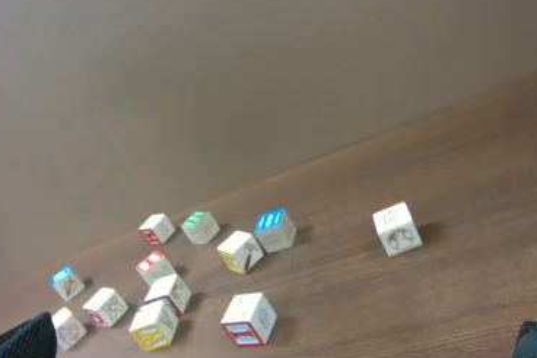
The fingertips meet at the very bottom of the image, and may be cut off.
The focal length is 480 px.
The distance separating the yellow-faced cube at column 153, row 325 from the fingertips is 36.4 centimetres.
The along-axis distance from the fingertips to the shell-and-W cube at column 238, row 250 works out to 32.3 centimetres.
Along the gripper's pointing direction, the blue-faced cube at column 275, row 230 lies ahead of the fingertips by 33.4 centimetres.
